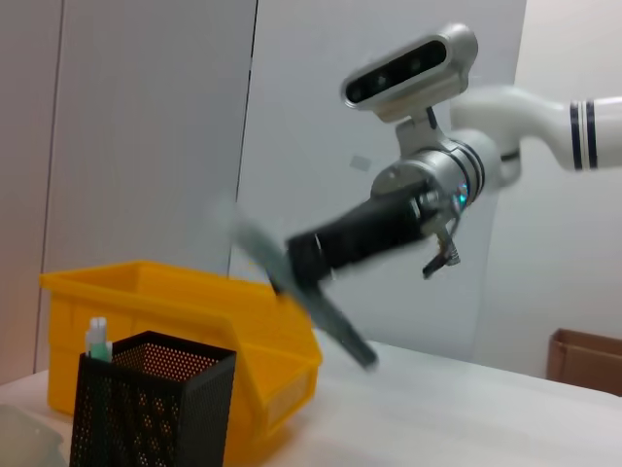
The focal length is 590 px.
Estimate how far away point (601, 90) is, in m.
2.394
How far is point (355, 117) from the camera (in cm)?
89.6
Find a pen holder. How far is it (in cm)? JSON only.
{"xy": [156, 403], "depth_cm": 33.8}
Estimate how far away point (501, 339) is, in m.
2.607
